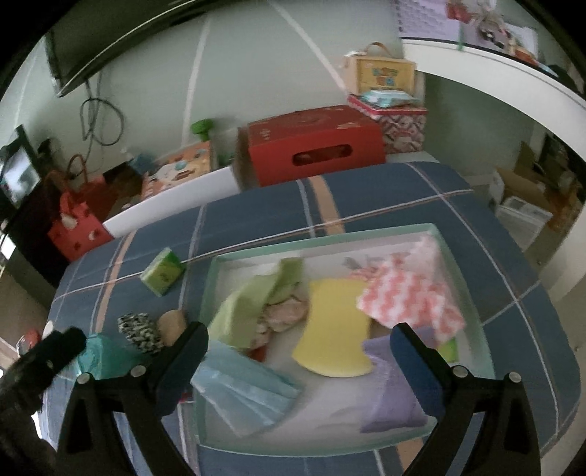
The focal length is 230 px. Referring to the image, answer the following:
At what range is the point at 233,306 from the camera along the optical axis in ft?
0.643

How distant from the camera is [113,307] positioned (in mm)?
305

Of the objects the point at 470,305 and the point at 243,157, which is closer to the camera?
the point at 470,305

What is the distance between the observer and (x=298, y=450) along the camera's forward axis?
158 millimetres

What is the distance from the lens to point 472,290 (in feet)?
0.713

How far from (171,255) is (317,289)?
0.728 ft

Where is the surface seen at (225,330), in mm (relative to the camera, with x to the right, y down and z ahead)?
(-64, 65, 190)

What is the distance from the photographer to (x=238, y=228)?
0.366 metres

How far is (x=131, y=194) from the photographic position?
593 mm

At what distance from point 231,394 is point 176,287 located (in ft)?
0.662

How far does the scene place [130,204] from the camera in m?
0.501

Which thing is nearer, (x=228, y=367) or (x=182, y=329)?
(x=228, y=367)

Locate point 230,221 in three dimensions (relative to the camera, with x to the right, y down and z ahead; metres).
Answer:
(-0.117, -0.065, 0.383)

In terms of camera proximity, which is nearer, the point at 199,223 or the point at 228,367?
the point at 228,367

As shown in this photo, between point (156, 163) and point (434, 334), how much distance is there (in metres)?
0.888

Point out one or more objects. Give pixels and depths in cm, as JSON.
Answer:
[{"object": "tray", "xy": [475, 326], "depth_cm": 17.4}]

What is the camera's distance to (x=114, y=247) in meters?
0.419

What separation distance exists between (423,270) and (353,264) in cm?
9.6
